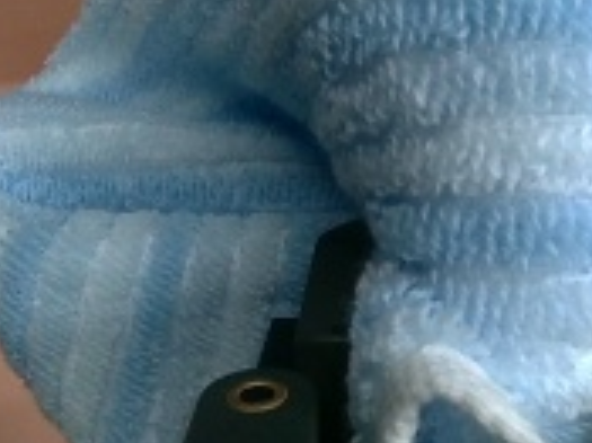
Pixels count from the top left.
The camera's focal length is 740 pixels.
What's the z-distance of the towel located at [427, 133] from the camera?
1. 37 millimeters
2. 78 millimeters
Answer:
2
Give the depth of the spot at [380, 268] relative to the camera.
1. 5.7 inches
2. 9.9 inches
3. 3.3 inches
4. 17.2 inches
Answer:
3
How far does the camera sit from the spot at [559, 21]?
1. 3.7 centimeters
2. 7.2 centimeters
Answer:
2
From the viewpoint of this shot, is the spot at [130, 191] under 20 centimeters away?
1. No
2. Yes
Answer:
2
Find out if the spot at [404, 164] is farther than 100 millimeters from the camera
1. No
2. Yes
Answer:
1
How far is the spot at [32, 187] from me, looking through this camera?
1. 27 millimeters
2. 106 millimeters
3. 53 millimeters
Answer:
2
